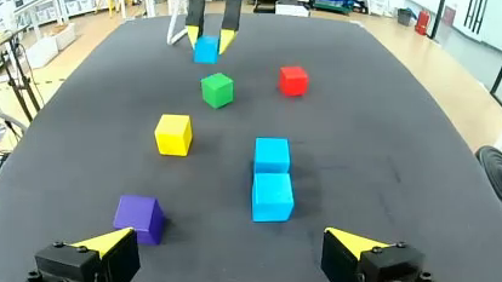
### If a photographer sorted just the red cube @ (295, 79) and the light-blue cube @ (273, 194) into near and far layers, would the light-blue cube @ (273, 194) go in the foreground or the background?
the foreground

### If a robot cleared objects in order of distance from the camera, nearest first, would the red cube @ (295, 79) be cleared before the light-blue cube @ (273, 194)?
no

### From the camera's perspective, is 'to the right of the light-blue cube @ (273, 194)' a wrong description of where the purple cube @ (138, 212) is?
yes

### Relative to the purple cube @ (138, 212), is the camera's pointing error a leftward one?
no

